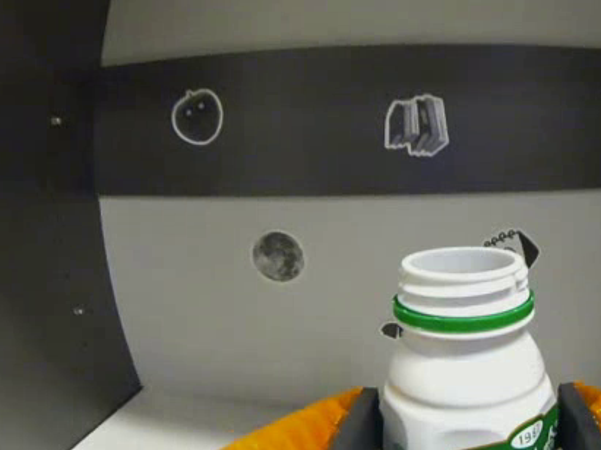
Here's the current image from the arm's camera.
depth of the spot at x=288, y=323 (m) = 0.370
depth of the spot at x=414, y=25 (m) = 0.307
depth of the spot at x=519, y=27 (m) = 0.289
depth of the spot at x=242, y=377 (m) = 0.391
depth of the spot at x=549, y=290 (m) = 0.321
depth of the spot at x=519, y=447 (m) = 0.110
the spot at x=402, y=355 depth estimate (m) = 0.130
